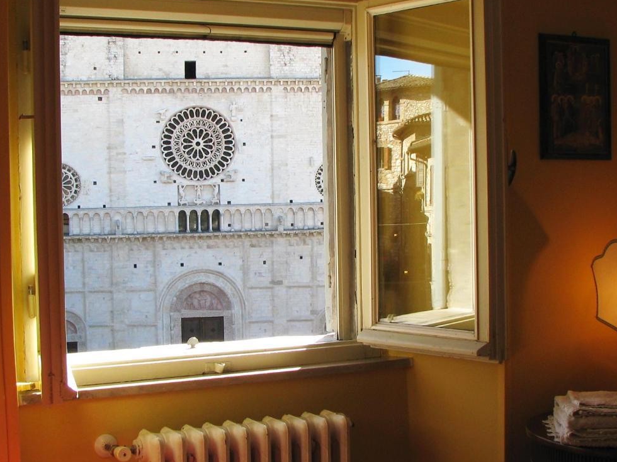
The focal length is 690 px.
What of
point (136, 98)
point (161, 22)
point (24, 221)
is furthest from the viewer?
point (136, 98)

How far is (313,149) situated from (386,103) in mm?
14971

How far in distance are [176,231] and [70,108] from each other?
12.3ft

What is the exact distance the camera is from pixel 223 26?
194cm

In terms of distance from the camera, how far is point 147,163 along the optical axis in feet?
52.5

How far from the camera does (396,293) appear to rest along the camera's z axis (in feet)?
6.35

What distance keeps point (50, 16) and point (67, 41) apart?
14.7 metres

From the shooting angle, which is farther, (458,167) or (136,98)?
(136,98)

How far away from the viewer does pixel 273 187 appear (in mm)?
16229

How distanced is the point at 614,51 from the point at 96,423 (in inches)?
66.5

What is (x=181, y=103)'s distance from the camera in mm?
15922

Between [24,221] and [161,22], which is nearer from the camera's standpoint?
[24,221]

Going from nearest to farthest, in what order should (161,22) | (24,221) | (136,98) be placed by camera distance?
(24,221)
(161,22)
(136,98)

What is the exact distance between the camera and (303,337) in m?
2.08

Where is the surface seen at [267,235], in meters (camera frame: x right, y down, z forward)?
(-0.95, 0.10, 16.10)

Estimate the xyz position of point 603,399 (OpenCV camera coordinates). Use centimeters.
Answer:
(68, 39, 157)

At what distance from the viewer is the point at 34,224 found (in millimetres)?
1581

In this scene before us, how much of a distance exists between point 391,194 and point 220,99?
1455cm

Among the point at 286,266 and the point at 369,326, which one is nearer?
the point at 369,326

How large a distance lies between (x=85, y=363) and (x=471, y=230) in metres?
1.04

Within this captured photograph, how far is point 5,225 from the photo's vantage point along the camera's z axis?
1356mm

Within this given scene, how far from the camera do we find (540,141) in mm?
1804

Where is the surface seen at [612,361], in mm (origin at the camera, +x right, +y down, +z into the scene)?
(834, 358, 1877)
